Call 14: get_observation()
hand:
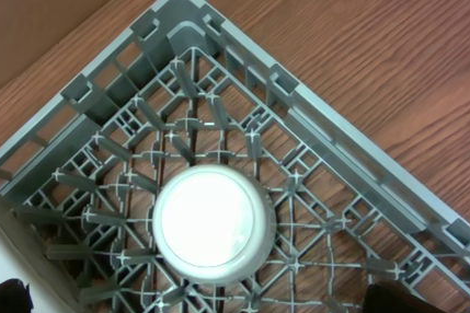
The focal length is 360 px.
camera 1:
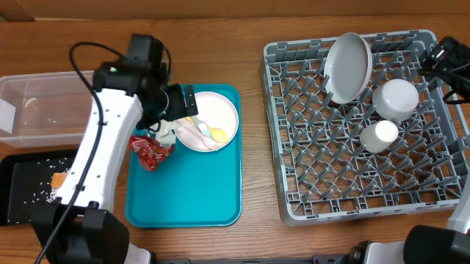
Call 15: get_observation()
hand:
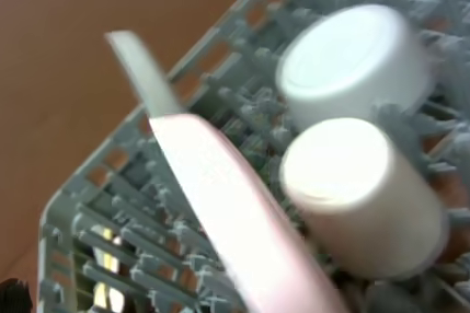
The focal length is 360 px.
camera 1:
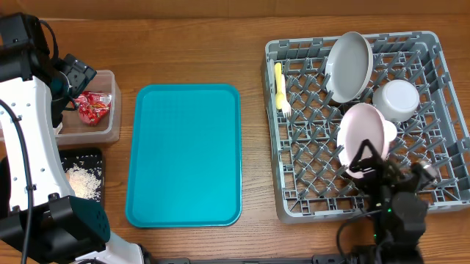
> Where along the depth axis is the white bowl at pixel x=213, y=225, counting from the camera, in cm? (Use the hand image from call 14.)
Estimated at 30.0 centimetres.
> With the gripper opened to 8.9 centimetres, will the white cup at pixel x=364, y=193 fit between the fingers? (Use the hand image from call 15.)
yes
